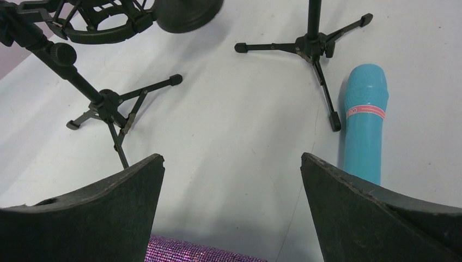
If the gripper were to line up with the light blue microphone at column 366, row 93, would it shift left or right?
right
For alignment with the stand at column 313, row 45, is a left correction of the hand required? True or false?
false
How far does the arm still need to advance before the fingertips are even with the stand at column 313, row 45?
7.9 inches
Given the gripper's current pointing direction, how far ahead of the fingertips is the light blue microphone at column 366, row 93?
4.4 inches
